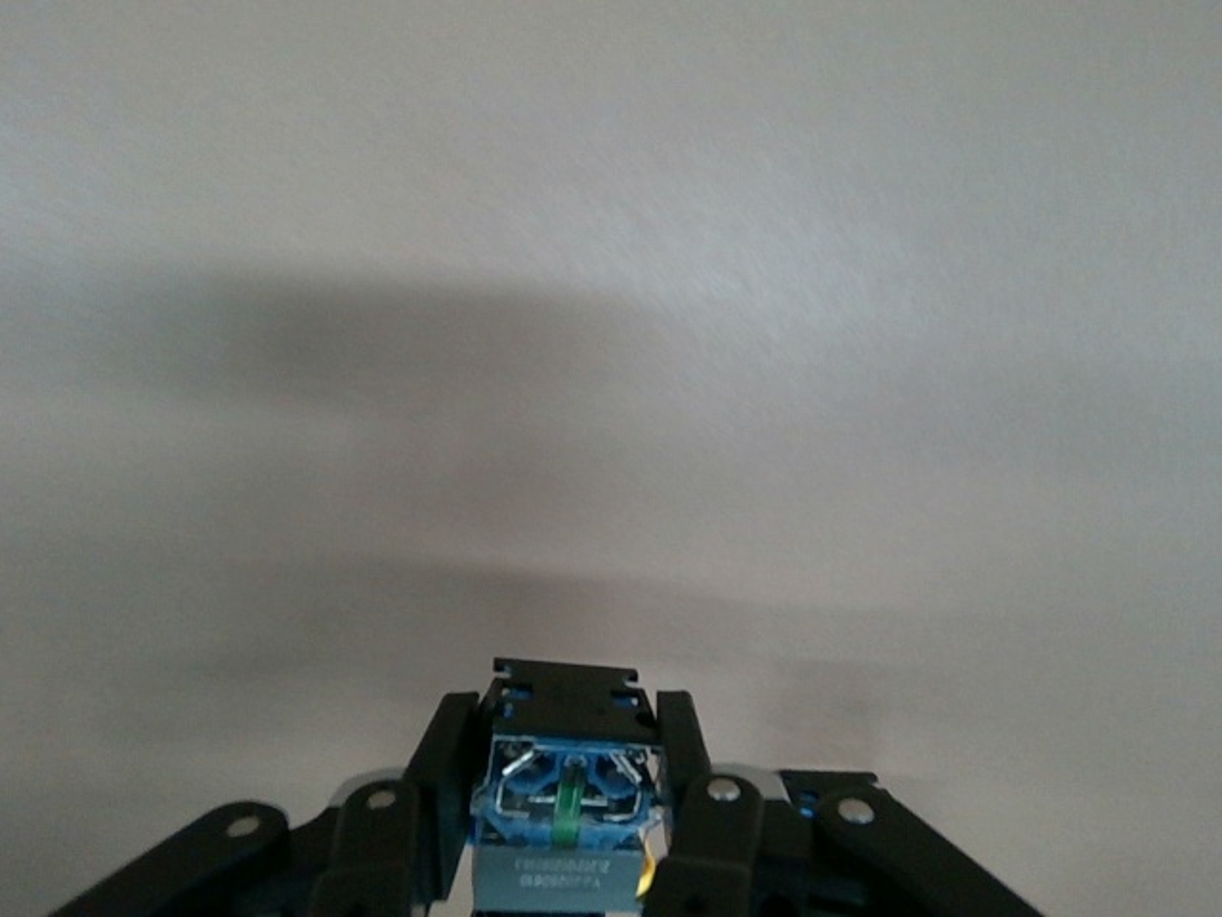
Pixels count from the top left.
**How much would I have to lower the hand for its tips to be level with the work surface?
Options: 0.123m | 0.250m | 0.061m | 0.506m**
0.061m

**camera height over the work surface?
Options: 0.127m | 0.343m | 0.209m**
0.209m

